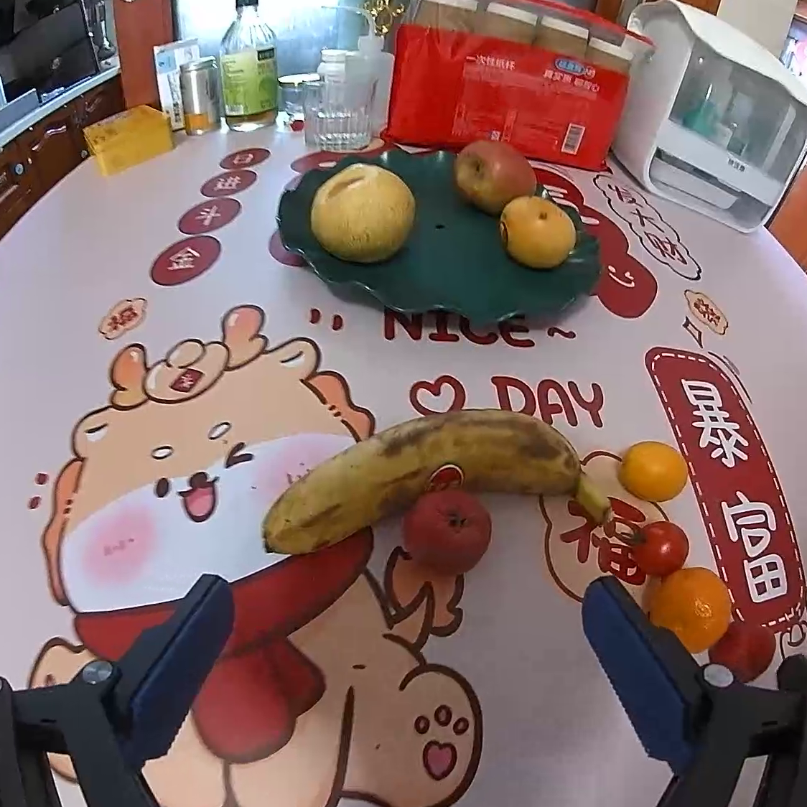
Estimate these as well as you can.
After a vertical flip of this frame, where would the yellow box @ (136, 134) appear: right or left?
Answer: left
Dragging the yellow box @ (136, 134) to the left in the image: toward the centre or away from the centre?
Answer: away from the centre
